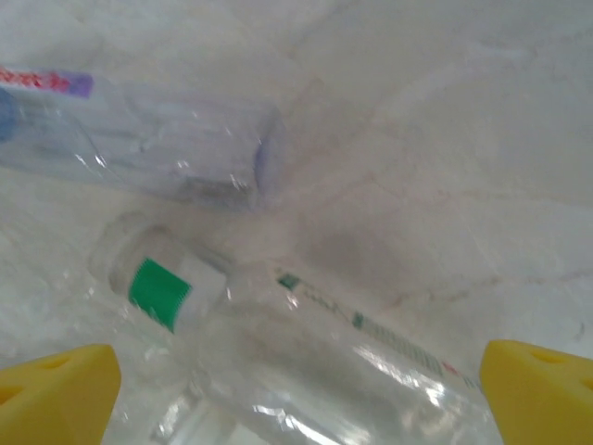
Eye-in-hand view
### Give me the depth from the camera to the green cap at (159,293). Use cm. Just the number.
16.0

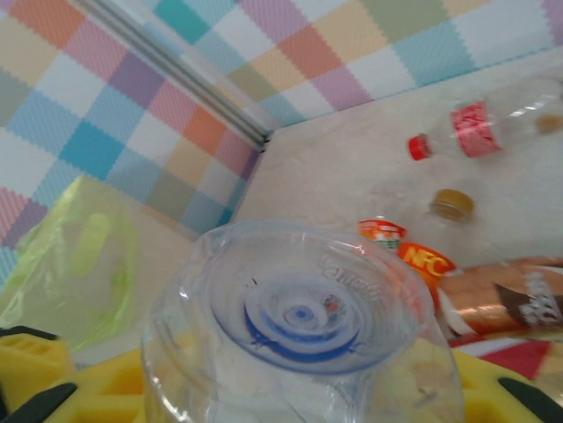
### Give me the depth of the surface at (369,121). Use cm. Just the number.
57.9

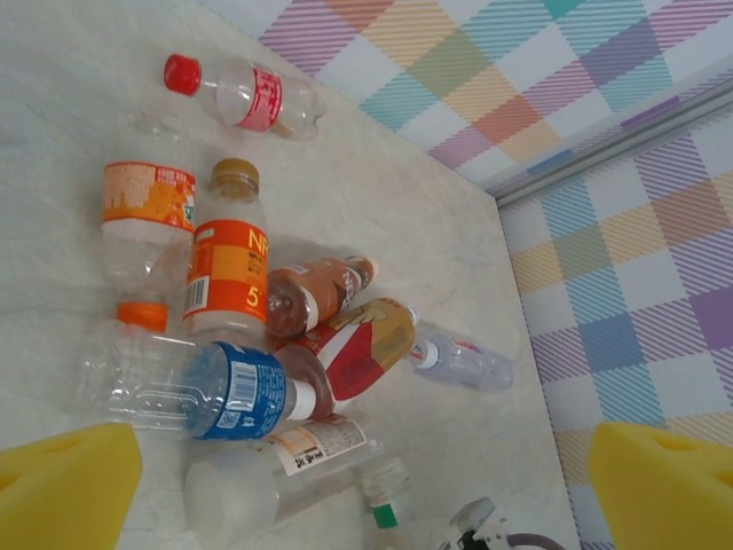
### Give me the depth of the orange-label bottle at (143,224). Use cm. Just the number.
28.8

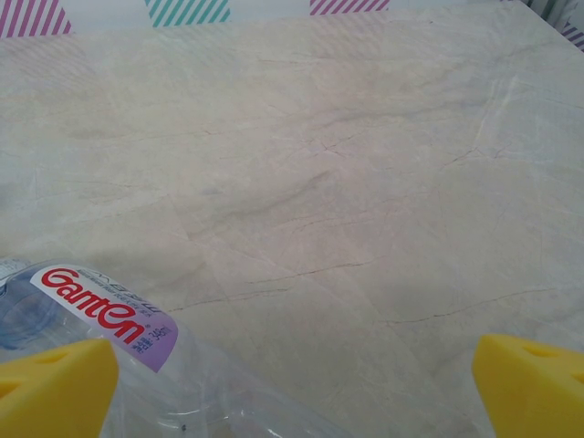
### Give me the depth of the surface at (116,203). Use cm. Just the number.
22.0

